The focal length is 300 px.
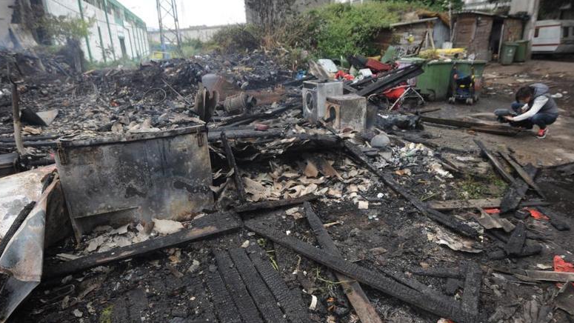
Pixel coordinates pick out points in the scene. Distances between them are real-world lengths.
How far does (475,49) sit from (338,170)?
15563mm

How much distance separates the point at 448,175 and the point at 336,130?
2364 millimetres

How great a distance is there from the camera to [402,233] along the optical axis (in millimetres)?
3315

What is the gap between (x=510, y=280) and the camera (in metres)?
2.66

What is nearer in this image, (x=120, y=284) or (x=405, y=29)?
(x=120, y=284)

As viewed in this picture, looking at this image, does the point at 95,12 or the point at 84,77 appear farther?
the point at 95,12

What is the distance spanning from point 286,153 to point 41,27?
57.4ft

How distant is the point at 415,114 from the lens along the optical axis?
772 cm

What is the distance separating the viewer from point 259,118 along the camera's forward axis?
7509mm

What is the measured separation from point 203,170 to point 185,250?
89 centimetres

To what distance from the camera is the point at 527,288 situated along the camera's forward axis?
2.57 metres

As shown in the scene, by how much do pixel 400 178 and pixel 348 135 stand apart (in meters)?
1.52

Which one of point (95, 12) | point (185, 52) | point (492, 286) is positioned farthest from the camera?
point (95, 12)

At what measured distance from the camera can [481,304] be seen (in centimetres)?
243

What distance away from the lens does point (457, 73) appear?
912 centimetres

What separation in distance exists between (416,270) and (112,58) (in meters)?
28.5

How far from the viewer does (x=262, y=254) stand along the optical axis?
294 centimetres

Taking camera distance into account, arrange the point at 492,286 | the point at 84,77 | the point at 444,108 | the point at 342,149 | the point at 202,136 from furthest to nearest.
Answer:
the point at 84,77
the point at 444,108
the point at 342,149
the point at 202,136
the point at 492,286

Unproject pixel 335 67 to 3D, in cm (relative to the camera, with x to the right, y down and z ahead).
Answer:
(201, -383, 1223)

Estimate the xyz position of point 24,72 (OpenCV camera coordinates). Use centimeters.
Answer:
(-1034, -349, 1197)

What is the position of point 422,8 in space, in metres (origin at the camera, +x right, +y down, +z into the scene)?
(7.57, -8.54, 16.59)

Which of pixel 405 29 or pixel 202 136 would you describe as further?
pixel 405 29

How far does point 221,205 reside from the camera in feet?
11.9
